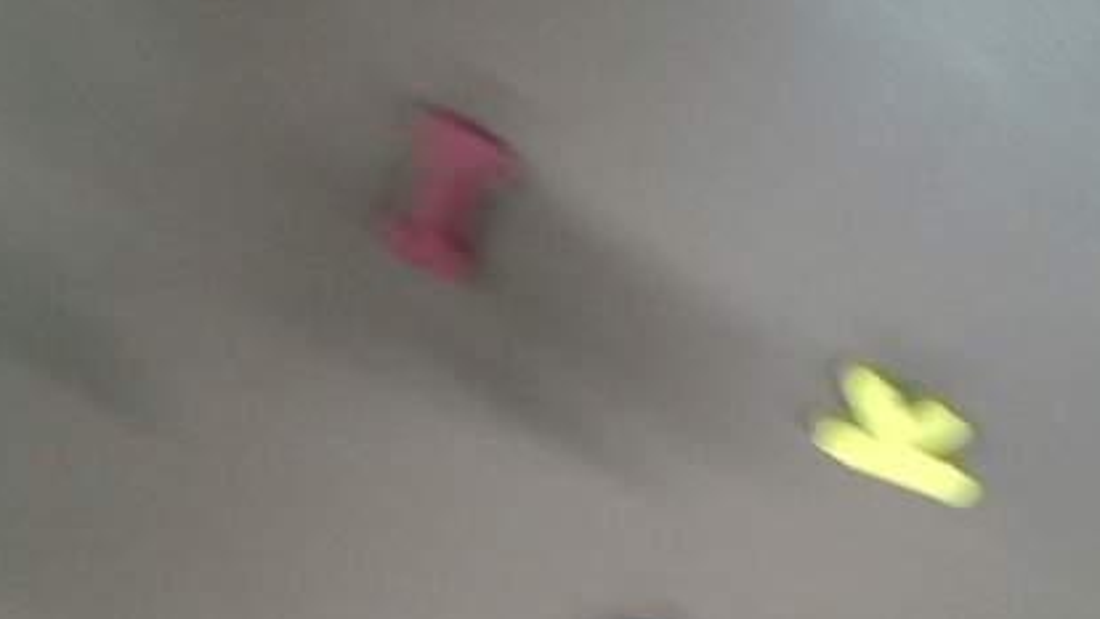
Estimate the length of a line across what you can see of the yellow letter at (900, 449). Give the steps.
Physical span: about 2.1 cm
Edge pixels: (886, 482), (925, 398)
Span in pixels = sqrt((925 - 886)^2 + (482 - 398)^2) = 93 px
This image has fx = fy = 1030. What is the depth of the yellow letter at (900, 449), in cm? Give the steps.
Distance from the camera = focal length * physical span / span in pixels = 1030 * 2.1 / 93 = 23.3 cm
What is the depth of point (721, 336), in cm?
22.4
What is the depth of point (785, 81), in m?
0.20
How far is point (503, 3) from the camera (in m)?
0.20
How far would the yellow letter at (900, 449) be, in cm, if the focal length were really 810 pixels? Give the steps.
Distance from the camera = focal length * physical span / span in pixels = 810 * 2.1 / 93 = 18.3 cm
